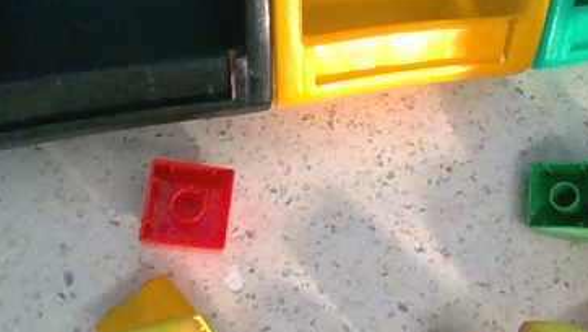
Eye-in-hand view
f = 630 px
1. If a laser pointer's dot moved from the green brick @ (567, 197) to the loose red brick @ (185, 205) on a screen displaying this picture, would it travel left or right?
left
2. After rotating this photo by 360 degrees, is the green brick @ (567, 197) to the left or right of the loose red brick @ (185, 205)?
right
